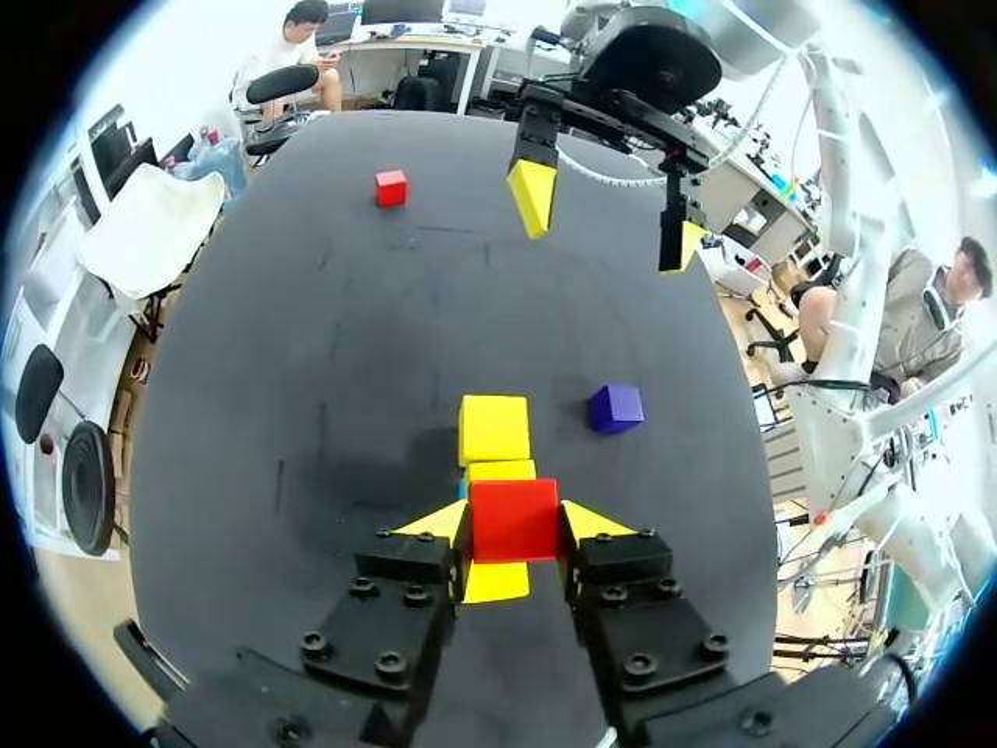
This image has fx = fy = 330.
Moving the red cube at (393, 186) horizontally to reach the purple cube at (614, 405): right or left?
right
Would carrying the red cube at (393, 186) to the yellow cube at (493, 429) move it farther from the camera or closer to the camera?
closer
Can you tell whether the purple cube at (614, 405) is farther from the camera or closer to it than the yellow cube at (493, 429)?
farther
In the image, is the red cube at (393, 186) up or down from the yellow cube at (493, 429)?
up
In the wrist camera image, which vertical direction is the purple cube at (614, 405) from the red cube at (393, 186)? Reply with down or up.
down
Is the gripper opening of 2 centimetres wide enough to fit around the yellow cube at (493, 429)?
nope
